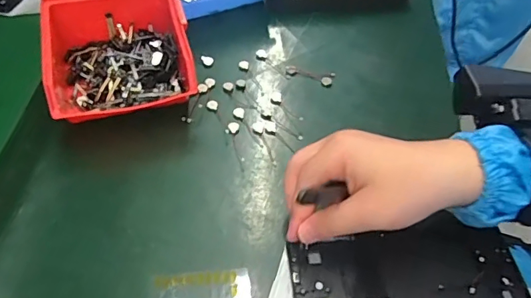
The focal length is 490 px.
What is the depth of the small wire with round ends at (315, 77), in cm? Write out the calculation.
Endpoints: (284, 71), (333, 81)
Actual size ≈ 5.0 cm
Apparent size = sqrt((333 - 284)^2 + (81 - 71)^2) = 50 px
Depth = focal length * actual size / apparent size = 490 * 5.0 / 50 = 49.0 cm
